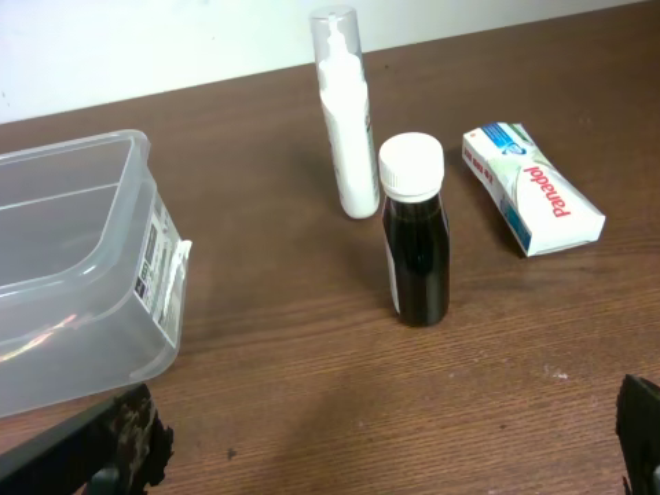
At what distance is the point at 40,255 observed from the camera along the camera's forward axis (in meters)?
0.340

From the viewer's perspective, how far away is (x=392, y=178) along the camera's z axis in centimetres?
20.4

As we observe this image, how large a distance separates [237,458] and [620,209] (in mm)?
299

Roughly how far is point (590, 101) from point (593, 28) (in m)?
0.190

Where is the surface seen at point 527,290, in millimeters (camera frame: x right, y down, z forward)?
(124, 27, 270)

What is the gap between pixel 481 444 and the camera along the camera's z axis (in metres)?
0.211

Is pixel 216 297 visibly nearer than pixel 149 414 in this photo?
No

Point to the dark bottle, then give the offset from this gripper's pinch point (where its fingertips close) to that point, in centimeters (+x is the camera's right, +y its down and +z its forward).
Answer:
[415,235], offset (3.5, -4.0, 12.3)

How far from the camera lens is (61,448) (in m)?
0.070

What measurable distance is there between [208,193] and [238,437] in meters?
0.230

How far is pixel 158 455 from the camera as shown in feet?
0.305

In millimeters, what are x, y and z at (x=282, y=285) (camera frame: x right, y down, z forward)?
(-31, 26, 310)

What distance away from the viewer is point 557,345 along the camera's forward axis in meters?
0.240

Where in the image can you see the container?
[28, 275]

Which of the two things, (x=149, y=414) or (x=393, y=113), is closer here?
(x=149, y=414)

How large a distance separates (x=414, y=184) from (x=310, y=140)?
0.256m

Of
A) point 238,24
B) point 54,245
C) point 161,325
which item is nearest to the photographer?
point 161,325

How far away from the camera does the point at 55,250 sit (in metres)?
0.339

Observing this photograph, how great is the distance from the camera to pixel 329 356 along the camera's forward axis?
0.863ft
